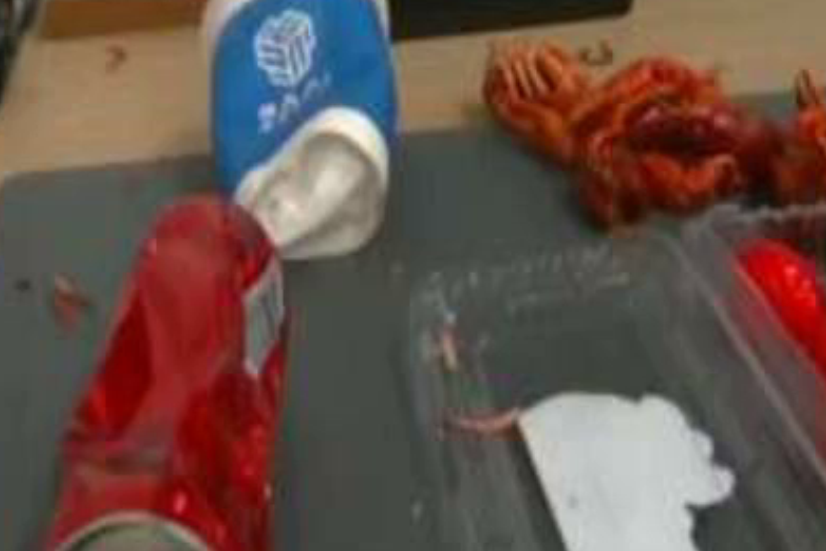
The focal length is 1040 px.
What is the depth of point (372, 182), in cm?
42.0
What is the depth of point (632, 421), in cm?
33.1
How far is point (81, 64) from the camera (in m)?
0.64
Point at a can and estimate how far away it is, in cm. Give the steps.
Pixel: (174, 465)
Endpoints: (63, 456), (273, 504)
Apparent size = √((273 − 63)² + (504 − 456)²) = 215 px
Actual size ≈ 5.5 cm
Depth = focal length × actual size / apparent size = 1040 × 5.5 / 215 = 26.6 cm
